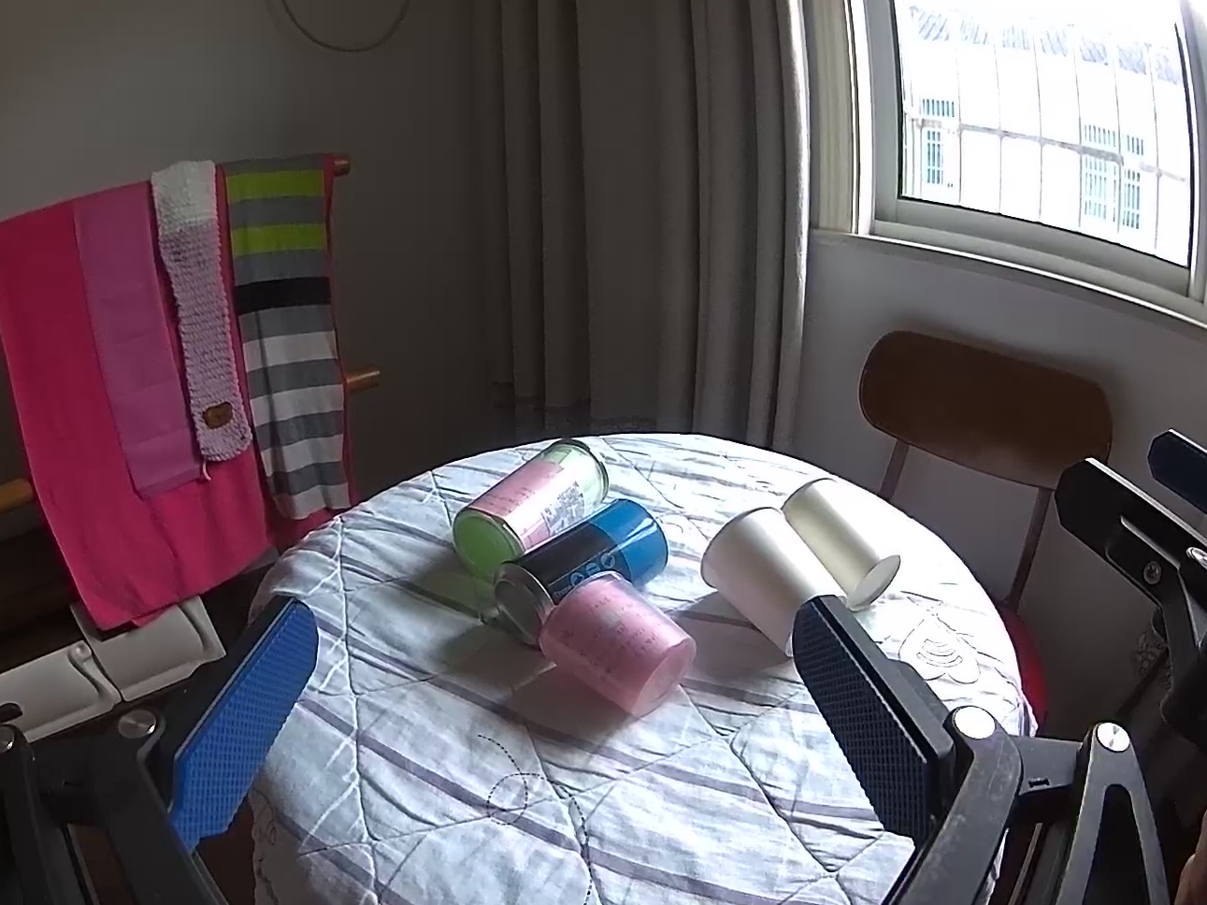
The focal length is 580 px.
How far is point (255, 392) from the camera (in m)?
0.992
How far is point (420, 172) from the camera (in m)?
1.380
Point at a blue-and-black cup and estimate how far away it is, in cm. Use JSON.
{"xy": [583, 563], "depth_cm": 34.8}
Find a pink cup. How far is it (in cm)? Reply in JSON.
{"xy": [618, 642], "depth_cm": 29.0}
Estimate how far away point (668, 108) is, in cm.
91.0
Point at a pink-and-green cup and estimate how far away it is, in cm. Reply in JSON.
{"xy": [532, 507], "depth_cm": 40.9}
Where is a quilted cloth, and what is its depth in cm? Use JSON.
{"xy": [583, 829], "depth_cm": 22.8}
